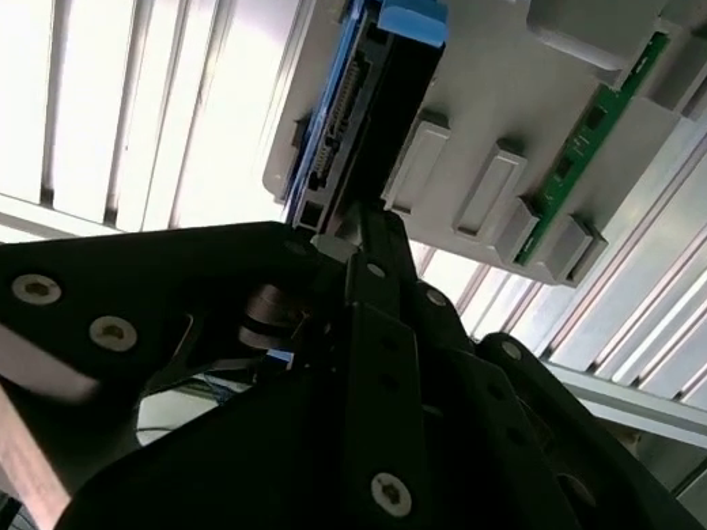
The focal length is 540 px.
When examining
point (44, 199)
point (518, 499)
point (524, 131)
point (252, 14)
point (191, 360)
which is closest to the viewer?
point (518, 499)

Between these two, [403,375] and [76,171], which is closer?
[403,375]

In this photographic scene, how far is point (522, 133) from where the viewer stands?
30.1 centimetres

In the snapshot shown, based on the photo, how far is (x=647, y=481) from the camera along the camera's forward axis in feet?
0.319

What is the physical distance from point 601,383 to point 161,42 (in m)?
0.380

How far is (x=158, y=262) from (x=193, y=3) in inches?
9.00

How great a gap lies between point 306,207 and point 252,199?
0.574ft

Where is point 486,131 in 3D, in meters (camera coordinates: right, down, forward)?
(0.073, -0.074, 0.300)

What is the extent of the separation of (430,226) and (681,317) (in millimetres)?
197

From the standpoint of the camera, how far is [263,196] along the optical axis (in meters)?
0.328

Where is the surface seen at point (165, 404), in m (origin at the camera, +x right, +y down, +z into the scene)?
(-0.470, 0.347, 1.315)

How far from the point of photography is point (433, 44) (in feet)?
0.428

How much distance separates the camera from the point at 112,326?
0.075 m

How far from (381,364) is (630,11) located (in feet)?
0.397

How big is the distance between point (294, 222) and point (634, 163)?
23.6cm

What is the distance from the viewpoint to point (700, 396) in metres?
0.421

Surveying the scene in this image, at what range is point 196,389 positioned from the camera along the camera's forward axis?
50.83 inches

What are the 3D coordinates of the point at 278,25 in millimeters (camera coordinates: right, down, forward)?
(-39, -124, 277)

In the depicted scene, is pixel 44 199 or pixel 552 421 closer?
pixel 552 421

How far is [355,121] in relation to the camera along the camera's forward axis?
148 millimetres

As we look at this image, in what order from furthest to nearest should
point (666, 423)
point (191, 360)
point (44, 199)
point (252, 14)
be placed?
point (666, 423) > point (44, 199) > point (252, 14) > point (191, 360)

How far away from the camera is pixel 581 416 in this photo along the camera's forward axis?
4.30 inches

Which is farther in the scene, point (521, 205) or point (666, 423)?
point (666, 423)
